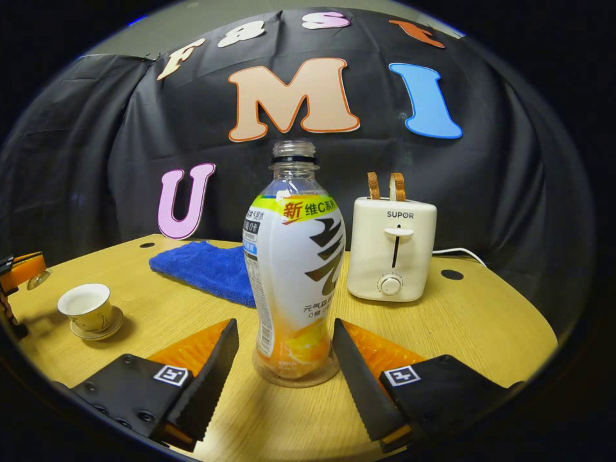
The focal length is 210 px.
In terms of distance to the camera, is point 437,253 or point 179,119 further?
point 179,119

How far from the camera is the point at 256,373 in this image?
15.0 cm

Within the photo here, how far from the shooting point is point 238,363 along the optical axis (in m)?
0.16

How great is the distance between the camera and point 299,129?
501mm

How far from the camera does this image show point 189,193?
0.66 m

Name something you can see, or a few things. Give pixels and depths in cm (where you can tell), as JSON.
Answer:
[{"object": "white toaster", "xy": [390, 249], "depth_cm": 26.2}, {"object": "wooden table", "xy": [475, 321]}, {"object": "teacup", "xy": [85, 305]}, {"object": "round coaster", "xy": [296, 377], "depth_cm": 13.5}, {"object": "uncapped water bottle", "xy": [293, 269]}, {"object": "lid", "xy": [40, 277]}]

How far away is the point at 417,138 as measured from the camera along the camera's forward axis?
1.372 ft

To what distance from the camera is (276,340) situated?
0.12 metres

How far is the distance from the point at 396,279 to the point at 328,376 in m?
0.17

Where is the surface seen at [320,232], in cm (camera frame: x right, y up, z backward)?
(0.6, -0.1, -10.1)

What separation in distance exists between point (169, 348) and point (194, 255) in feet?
1.15

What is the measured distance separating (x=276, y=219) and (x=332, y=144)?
0.47 metres

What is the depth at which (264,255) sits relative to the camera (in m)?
0.10

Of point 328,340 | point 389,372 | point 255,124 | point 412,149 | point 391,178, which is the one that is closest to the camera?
point 389,372

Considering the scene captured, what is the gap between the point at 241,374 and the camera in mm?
147

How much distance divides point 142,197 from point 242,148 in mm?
602

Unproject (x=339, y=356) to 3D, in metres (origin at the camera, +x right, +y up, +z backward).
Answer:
(0.024, -0.096, -0.115)

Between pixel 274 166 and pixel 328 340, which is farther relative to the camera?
pixel 328 340
